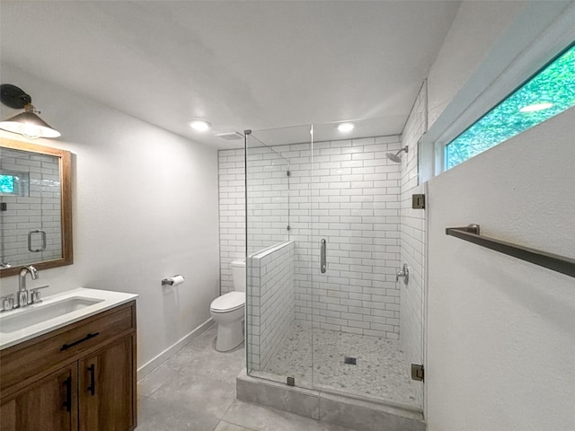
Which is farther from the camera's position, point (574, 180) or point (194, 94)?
point (194, 94)

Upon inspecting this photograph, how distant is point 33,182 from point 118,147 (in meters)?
0.63

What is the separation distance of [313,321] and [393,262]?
1175 millimetres

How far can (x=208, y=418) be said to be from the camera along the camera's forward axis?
1.69 metres

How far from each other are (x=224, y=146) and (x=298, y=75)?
1.86 m

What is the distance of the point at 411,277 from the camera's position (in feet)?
6.60

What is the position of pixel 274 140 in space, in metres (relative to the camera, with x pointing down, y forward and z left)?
(-0.85, 2.67, 0.15)

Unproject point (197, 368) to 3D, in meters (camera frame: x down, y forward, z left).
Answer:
(1.46, 2.24, 0.86)

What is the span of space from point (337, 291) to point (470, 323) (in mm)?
1953

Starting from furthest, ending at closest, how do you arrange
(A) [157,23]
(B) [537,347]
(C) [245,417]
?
1. (C) [245,417]
2. (A) [157,23]
3. (B) [537,347]

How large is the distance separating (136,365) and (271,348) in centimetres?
114

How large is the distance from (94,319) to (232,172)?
2.24 m

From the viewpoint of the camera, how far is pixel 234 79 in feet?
5.06

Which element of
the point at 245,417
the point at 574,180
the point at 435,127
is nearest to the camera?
the point at 574,180

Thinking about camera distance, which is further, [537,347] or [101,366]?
[101,366]

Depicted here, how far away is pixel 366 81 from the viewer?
61.1 inches

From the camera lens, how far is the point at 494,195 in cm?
75

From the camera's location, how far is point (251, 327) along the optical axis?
6.69 feet

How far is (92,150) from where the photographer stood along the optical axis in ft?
5.80

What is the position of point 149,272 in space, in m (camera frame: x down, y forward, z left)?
(0.54, 2.23, 1.31)

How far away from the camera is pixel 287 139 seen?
269 cm

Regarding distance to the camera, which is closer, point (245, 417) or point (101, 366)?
point (101, 366)

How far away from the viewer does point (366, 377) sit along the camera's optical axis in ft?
6.57
